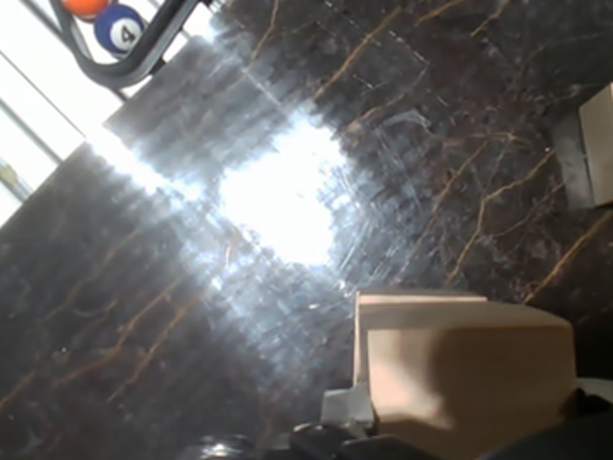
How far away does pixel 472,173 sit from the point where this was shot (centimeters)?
38.9 cm.
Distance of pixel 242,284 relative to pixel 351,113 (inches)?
4.0 in.
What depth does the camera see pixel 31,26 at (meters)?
0.410 m.
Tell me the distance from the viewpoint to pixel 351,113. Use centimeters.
39.4 cm.
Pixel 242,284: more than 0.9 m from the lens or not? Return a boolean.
False
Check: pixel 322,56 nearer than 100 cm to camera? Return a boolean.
True
